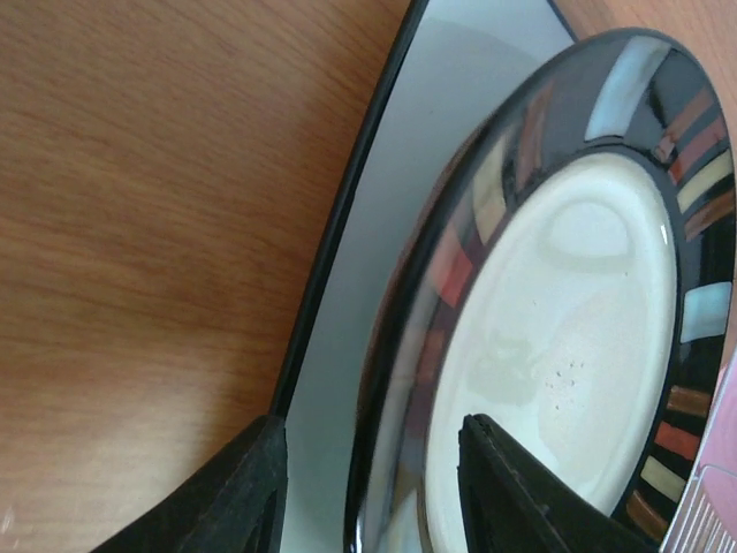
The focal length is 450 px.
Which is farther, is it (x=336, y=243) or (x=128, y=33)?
(x=336, y=243)

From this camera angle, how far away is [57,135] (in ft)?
0.284

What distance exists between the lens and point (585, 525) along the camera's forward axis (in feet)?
0.174

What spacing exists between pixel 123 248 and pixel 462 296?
75mm

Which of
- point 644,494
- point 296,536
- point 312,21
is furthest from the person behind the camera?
point 644,494

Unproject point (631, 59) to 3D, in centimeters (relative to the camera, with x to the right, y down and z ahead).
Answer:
(7.1, -5.8, 11.8)

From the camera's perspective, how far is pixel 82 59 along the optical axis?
0.285ft

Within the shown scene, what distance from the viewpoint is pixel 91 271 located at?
0.094 meters

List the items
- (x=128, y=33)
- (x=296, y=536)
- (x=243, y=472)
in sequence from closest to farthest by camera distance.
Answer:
1. (x=243, y=472)
2. (x=128, y=33)
3. (x=296, y=536)

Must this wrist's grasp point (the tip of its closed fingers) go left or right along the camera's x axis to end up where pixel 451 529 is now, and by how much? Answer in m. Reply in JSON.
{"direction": "right", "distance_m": 0.023}

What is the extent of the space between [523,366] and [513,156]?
2.89 inches

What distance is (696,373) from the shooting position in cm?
21.1

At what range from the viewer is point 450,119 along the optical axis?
0.146 meters

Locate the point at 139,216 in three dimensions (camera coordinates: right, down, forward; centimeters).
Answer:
(-4.9, -1.3, 9.8)

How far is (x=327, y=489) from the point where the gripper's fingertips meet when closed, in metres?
0.056

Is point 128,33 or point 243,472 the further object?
point 128,33

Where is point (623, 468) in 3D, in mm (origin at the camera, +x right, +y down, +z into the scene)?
(116, 85, 199)

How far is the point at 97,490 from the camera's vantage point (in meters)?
0.102

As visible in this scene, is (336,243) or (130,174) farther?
(336,243)

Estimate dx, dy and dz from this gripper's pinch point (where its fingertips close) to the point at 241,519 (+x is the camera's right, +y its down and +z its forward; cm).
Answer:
(-2.0, 0.1, -2.9)

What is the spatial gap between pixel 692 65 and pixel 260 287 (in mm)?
146

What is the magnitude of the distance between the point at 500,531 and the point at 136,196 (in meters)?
0.094

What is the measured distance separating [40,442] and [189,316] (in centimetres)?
3.9

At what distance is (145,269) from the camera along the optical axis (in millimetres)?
100

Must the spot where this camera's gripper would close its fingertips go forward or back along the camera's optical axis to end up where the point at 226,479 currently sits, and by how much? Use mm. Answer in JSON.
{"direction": "back", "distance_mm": 30}

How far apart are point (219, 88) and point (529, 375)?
0.122 metres

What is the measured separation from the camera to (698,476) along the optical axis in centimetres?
32.8
